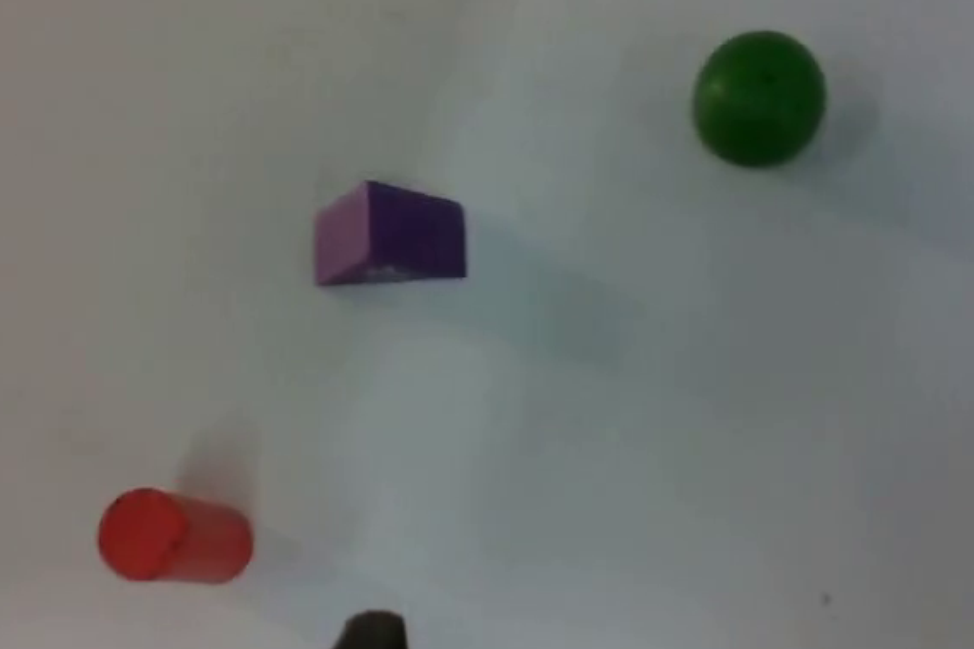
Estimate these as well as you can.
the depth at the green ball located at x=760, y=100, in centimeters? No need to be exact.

That's 34 cm.

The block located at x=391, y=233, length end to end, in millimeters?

My estimate is 58 mm.

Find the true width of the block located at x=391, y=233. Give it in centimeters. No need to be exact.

Around 4 cm across.

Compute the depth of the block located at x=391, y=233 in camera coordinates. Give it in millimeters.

Roughly 369 mm from the viewpoint.

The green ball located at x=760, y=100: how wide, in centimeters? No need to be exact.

The green ball located at x=760, y=100: about 4 cm.

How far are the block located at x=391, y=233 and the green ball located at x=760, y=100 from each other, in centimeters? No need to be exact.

About 13 cm.

